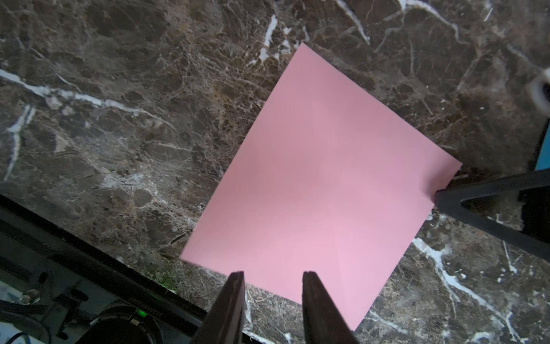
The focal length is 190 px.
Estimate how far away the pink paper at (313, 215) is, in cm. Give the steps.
Physical span ≈ 20.4 cm
Opposite edges: (267, 291), (382, 103)
Apparent span = √((382 - 267)² + (291 - 103)²) = 220 px
Distance = focal length · physical span / apparent span = 190 · 20.4 / 220 = 17.6 cm
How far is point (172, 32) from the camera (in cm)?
17.2
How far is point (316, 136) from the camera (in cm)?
18.4
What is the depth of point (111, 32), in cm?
17.1
